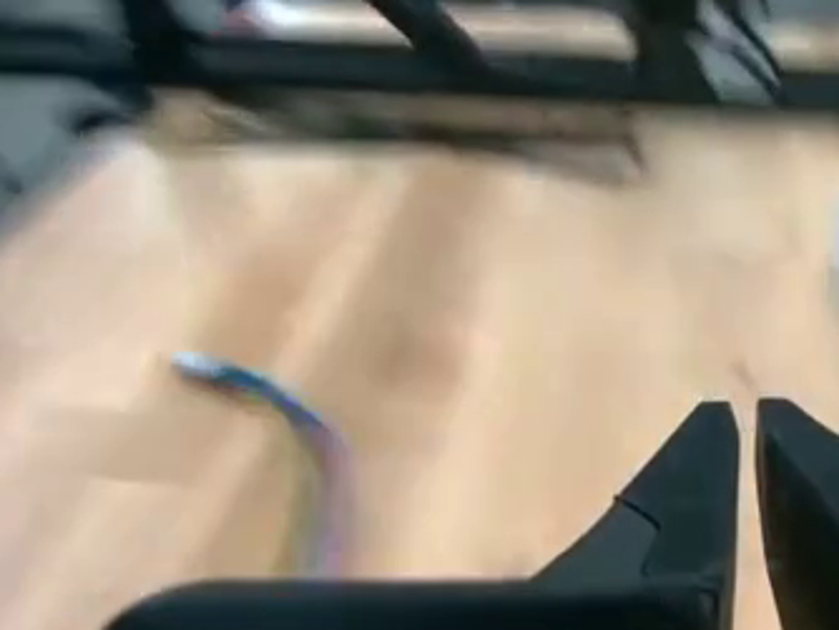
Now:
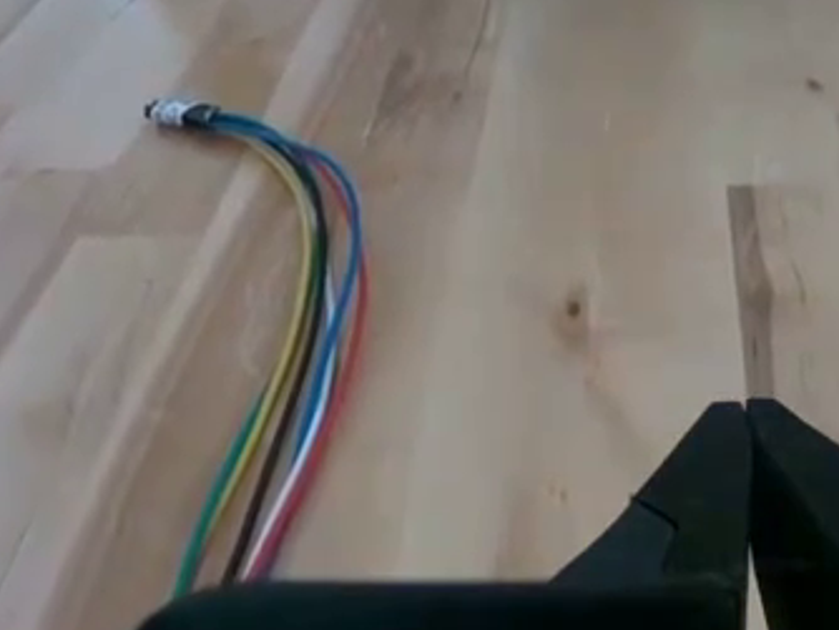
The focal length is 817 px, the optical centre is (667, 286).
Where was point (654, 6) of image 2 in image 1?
[617, 287]
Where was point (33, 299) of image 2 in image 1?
[48, 538]
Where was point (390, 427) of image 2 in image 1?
out of view
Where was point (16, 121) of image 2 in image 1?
[53, 358]
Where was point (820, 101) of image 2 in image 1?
[748, 391]
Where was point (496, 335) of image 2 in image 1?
hidden
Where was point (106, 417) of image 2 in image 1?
out of view
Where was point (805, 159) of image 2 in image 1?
hidden
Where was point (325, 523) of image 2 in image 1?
out of view
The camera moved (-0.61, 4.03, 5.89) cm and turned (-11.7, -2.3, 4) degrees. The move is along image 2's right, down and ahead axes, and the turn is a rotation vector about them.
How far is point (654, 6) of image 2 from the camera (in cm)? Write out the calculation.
Same point in image 1: (617, 287)
Lens distortion: small
Without the rotation = (617, 287) rotated by (11.7, 2.3, -4) degrees = (644, 121)
Shift in y = 121 - 6 = 115 px
Pixels from centre = 121 - 286 = -165 px
Depth = (focal length * move down - pixels from centre * move ahead) / shift = (817 * 4.03 - (-165) * 5.89) / 115 = (3292.51 - (-971.85)) / 115 = 4264.36 / 115 = 37.1 cm
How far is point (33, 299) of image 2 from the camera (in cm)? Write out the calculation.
Same point in image 1: (48, 538)
Lens distortion: too large to triangulate
Estimated depth ~ 25.7 cm
